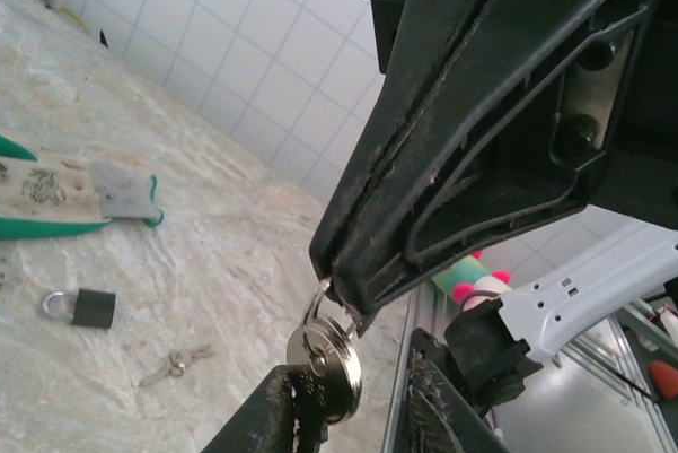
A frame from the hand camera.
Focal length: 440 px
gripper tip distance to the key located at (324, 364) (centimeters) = 1.9
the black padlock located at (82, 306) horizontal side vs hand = left
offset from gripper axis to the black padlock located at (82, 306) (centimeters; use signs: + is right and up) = -21.3, -14.0
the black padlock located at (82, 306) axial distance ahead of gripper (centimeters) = 21.4
